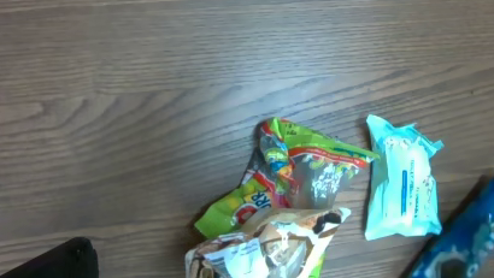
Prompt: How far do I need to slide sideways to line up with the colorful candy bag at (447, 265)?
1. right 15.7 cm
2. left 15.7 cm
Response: 1

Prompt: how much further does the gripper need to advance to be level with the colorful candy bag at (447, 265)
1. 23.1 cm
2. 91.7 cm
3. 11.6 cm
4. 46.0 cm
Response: 1

